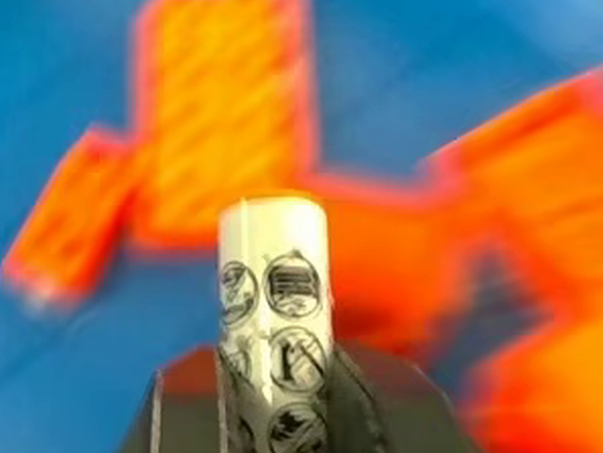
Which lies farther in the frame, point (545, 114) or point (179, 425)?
point (545, 114)

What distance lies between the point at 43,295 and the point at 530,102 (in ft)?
0.333

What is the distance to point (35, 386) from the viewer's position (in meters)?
0.143

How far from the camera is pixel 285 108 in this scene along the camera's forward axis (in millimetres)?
167

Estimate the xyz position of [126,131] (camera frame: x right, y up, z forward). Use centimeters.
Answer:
(-3.7, 2.0, 17.0)

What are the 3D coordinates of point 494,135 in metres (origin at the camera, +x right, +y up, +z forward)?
(0.033, 0.016, 0.150)

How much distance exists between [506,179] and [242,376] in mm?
73

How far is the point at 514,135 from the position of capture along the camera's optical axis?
0.491 feet

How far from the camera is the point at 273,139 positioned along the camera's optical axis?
16.2cm

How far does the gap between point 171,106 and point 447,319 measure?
0.226 feet

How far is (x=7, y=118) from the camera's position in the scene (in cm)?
17.0

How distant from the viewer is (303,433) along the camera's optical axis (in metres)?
0.088

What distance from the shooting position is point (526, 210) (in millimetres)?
143

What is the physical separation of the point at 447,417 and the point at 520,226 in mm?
70

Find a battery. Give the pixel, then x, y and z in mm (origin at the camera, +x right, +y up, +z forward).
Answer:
(273,364), at (-3, -16, 91)

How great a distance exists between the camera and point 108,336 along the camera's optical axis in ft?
0.482
